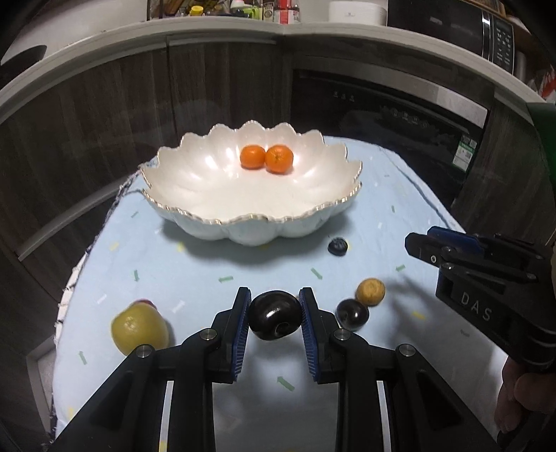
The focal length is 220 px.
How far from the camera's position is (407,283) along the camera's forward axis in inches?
8.04

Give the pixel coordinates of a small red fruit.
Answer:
(146, 303)

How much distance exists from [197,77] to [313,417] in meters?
0.68

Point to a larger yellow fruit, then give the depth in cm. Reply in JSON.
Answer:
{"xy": [139, 330], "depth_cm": 11.9}

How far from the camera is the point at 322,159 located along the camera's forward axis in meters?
0.34

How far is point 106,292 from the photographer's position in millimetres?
175

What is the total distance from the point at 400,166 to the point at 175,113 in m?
0.56

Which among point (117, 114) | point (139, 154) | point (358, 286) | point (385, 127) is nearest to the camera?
point (358, 286)

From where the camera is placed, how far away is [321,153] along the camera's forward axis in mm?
337

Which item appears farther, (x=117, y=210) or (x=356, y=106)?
(x=356, y=106)

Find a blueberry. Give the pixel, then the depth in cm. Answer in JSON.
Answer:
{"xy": [337, 246], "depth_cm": 23.2}

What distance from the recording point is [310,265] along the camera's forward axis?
0.22 meters

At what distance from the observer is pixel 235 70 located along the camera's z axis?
1.685ft

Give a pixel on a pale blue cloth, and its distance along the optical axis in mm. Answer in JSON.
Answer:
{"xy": [376, 217], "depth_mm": 288}

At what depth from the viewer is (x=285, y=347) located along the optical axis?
15.7 centimetres

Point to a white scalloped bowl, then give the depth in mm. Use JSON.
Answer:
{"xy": [192, 195], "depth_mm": 295}

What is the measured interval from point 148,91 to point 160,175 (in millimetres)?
324

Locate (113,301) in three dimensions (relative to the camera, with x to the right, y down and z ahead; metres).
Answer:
(-0.171, 0.076, 0.169)

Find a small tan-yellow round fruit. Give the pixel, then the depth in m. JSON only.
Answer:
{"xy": [370, 291], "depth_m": 0.179}

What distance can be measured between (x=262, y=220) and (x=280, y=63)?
69.8 cm

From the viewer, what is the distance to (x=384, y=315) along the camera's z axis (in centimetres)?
17.7

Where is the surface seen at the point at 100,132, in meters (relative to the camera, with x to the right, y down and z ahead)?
(-0.410, -0.228, 0.347)

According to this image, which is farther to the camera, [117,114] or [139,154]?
[139,154]
